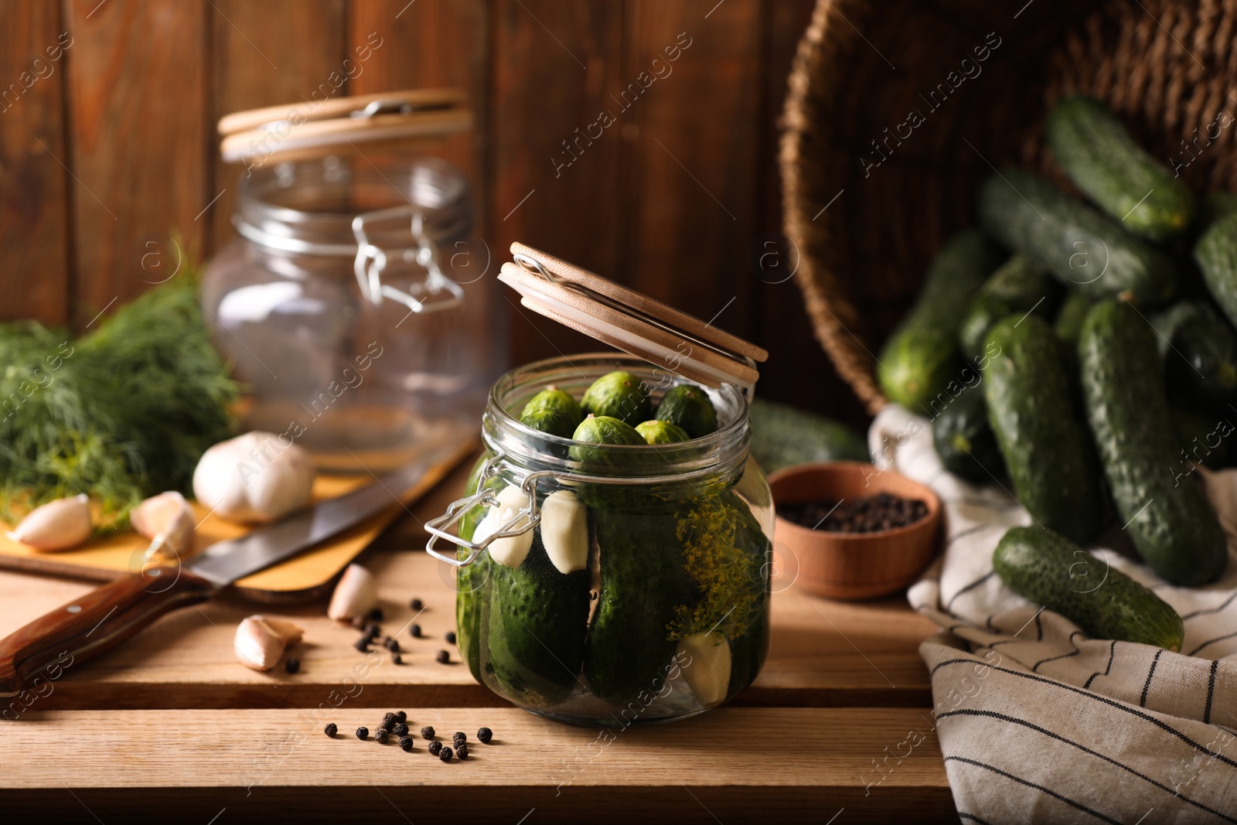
| the wooden bowl - width (centimeters) | 7 |
| the wooden jar lid at 630,319 vs the wooden bowl nearer camera | wooden jar lid |
| the wooden jar lid at 630,319 actual length (centimeters) | 9 |
